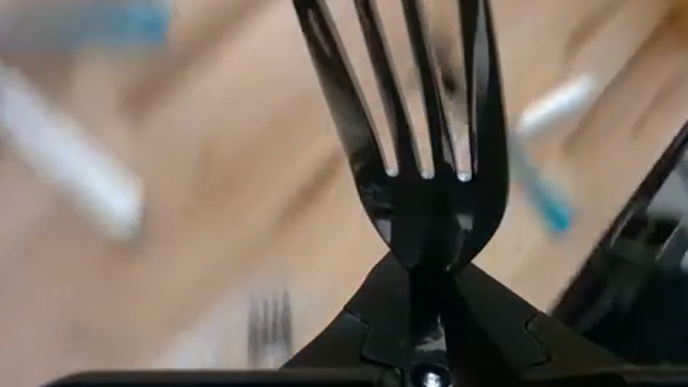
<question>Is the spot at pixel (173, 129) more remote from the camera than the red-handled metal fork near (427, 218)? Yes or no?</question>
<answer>yes</answer>
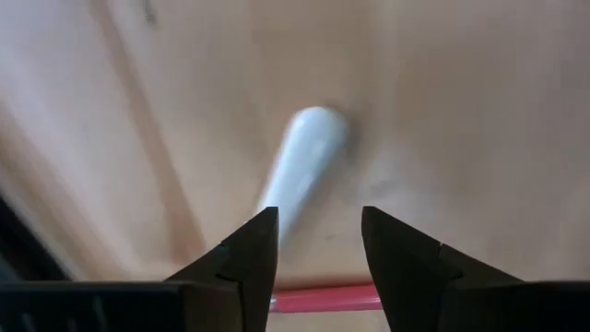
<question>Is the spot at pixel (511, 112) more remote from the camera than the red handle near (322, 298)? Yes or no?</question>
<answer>no</answer>
